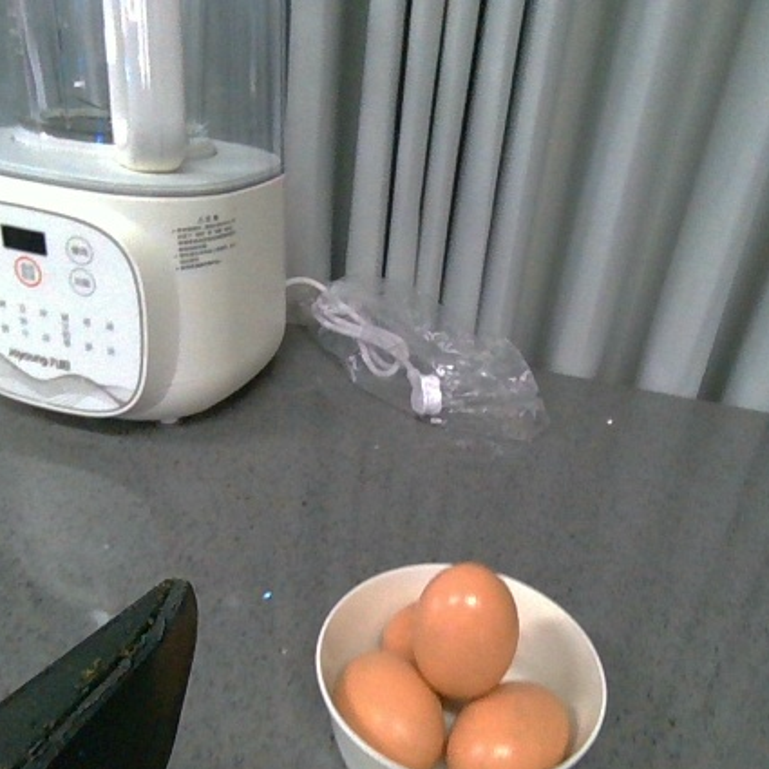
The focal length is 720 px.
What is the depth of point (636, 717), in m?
0.338
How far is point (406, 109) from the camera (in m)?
0.599
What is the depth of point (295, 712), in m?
0.316
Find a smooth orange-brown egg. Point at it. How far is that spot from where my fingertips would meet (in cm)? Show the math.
Where the fingertips would meet: at (476, 605), depth ≈ 10.0 cm
Smooth orange-brown egg: at (512, 733), depth ≈ 26.9 cm
Ahead = object depth − fingertip depth = 26.9 − 10.0 = 16.9 cm
Right of the fingertips ≈ 2.7 cm
Down from the fingertips ≈ 8.6 cm
Straight-line distance = √(ahead² + right² + down²) = √(16.9² + 2.7² + 8.6²) = 19.2 cm
